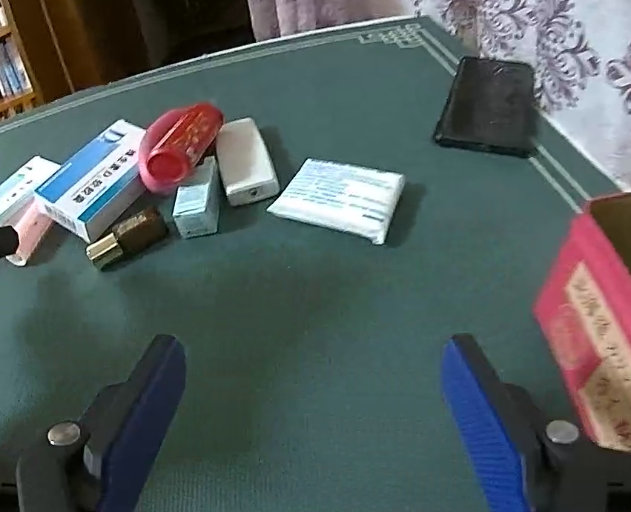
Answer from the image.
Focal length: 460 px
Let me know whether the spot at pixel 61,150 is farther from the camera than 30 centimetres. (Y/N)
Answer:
Y
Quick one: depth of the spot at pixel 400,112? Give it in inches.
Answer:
14.9 inches
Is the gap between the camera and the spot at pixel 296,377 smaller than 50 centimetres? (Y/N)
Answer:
Y
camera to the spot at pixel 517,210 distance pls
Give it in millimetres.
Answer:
272 millimetres
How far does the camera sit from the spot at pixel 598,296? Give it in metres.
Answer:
0.148 metres
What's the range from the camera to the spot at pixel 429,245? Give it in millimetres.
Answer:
263 millimetres
